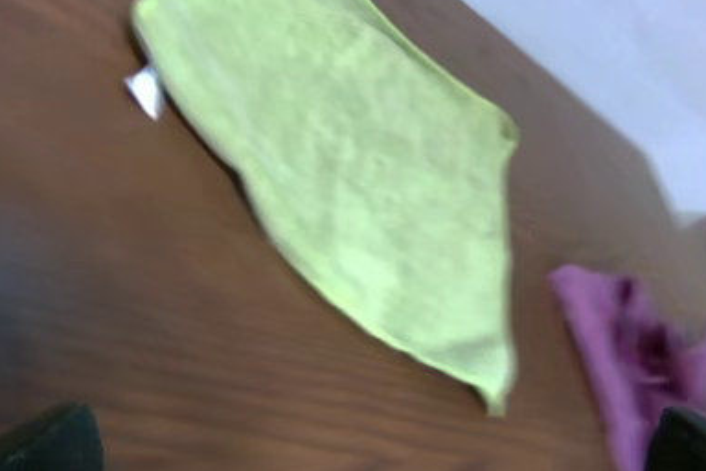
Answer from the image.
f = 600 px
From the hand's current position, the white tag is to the left.
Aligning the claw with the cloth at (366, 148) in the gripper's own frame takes 0.001 m to the left and 0.061 m down.
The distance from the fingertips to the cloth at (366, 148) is 0.323 m.
